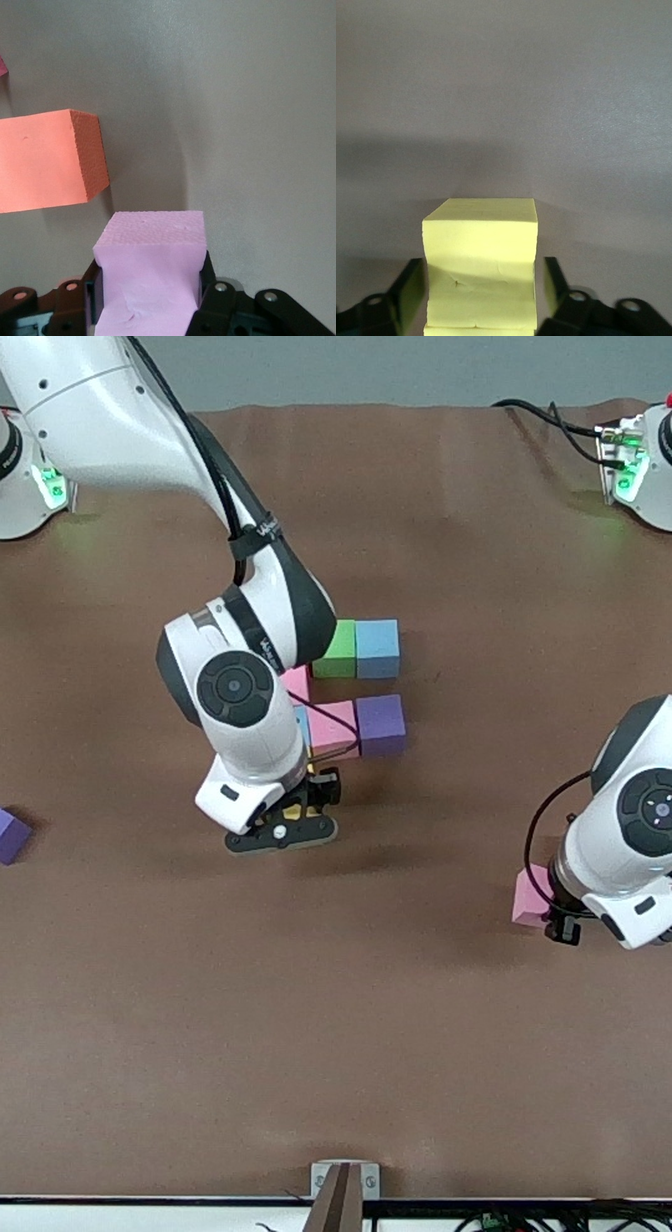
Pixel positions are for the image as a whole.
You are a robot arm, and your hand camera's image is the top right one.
far object the spot at pixel (x=383, y=155) vs the yellow block at pixel (x=480, y=238)	spot at pixel (x=383, y=155)
far object the spot at pixel (x=569, y=42) vs the spot at pixel (x=343, y=307)	spot at pixel (x=343, y=307)
far object the spot at pixel (x=468, y=321) vs the spot at pixel (x=449, y=54)	spot at pixel (x=449, y=54)
Euclidean distance the yellow block at pixel (x=480, y=238) to the spot at pixel (x=569, y=42) (cm)	14.3
